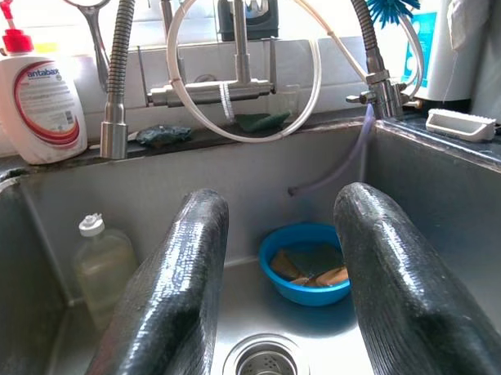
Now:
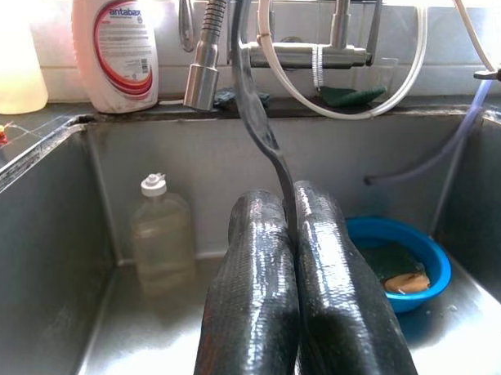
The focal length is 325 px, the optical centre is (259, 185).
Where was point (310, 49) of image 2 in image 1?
[218, 86]
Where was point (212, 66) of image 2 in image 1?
[121, 121]
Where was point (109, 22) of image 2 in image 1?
[29, 83]
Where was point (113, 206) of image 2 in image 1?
[56, 250]
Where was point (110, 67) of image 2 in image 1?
[35, 123]
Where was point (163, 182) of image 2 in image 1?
[100, 221]
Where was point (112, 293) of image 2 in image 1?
[64, 334]
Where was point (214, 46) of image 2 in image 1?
[120, 105]
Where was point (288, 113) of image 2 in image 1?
[209, 142]
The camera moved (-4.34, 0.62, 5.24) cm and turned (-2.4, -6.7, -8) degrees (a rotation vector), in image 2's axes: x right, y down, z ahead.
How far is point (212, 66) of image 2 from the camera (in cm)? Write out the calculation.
In image 1: (121, 121)
Lens distortion: small
With the camera's turn undone = (121, 121) rotated by (2.4, 6.7, 8) degrees = (173, 94)
Shift in x = 173 - 212 = -39 px
Pixels from centre = 173 - 259 = -86 px
Depth = (focal length * move right - pixels from centre * move ahead) / shift = (325 * (-4.34) - (-86) * 5.24) / (-39) = (-1410.5 - (-450.64)) / (-39) = -959.86 / (-39) = 24.6 cm
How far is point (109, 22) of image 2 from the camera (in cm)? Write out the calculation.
In image 1: (29, 83)
Lens distortion: small
With the camera's turn undone = (29, 83) rotated by (2.4, 6.7, 8) degrees = (95, 48)
Shift in y = 48 - 22 = 26 px
Pixels from centre = 48 - 185 = -137 px
Depth = (focal length * move down - pixels from centre * move ahead) / shift = (325 * 0.62 - (-137) * 5.24) / 26 = (201.5 - (-717.88)) / 26 = 919.38 / 26 = 35.4 cm
